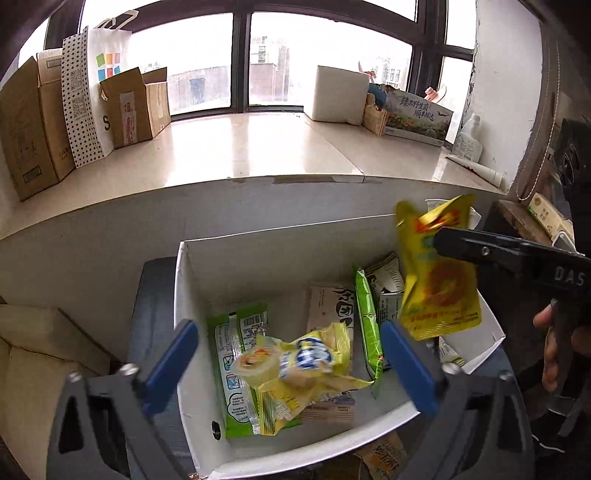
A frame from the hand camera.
Of the jelly cup located at <255, 366> and the white box located at <281, 266>, the one with the larger depth is the white box.
From the viewpoint of this photo, the yellow packet located at <314, 362> is 6.4 in away.
Of the two, the point at <287, 338> and the point at <208, 142>, the one nearest the camera is the point at <287, 338>.
The extra depth of the point at <270, 219> over the point at <334, 380> is 7.2 in.
